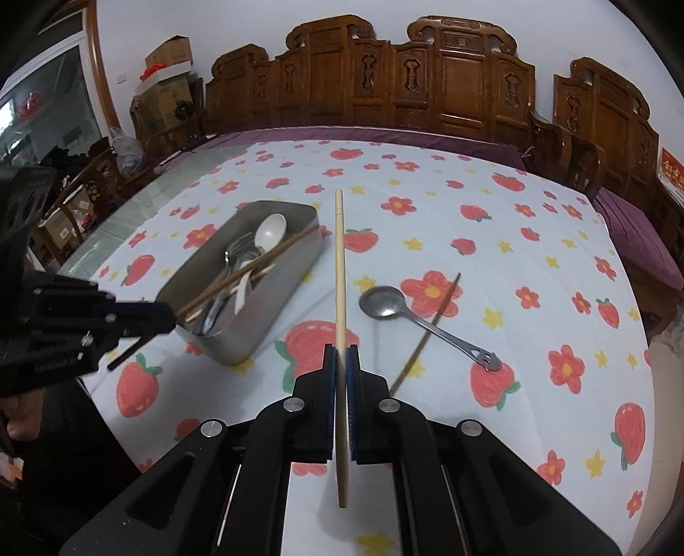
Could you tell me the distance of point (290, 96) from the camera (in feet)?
4.007

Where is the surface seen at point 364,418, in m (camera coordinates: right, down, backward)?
(0.007, 0.041, -0.076)

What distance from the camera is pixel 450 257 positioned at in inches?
12.31

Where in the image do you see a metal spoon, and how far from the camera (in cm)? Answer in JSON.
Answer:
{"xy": [385, 302], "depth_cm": 27.0}

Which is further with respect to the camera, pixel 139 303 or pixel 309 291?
pixel 309 291

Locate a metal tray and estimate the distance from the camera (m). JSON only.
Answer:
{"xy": [299, 261], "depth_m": 0.294}

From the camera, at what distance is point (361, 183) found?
464 millimetres

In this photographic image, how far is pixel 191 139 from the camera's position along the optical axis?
150.1cm

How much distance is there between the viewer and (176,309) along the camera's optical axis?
0.273 metres

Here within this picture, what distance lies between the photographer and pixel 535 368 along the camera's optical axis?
0.660 ft

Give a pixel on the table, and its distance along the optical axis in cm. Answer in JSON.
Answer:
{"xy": [513, 265], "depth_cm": 29.3}

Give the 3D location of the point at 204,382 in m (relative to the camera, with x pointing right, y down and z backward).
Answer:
(-0.139, 0.096, -0.232)

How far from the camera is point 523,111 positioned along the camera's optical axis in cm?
76.2

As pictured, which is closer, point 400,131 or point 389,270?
point 389,270

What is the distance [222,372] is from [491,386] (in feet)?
0.852

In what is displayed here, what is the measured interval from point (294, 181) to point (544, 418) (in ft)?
1.804

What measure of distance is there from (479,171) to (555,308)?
37.3 cm

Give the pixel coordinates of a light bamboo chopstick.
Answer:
(339, 265)

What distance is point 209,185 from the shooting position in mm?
567

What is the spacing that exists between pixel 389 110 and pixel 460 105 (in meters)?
0.351

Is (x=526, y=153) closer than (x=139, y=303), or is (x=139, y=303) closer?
(x=139, y=303)
